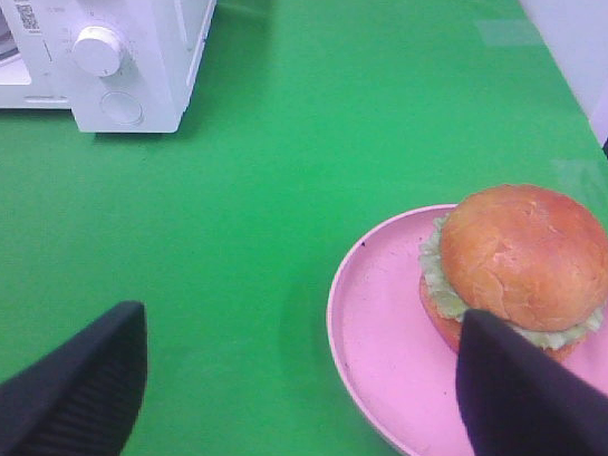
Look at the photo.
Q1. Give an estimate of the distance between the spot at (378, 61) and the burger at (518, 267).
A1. 0.36 metres

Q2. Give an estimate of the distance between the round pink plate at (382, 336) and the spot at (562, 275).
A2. 0.13 metres

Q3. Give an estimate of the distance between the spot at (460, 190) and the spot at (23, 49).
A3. 0.38 metres

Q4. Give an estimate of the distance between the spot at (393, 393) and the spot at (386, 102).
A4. 0.31 metres

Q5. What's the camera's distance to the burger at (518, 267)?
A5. 0.32 metres

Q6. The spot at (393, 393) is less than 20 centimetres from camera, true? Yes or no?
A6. No

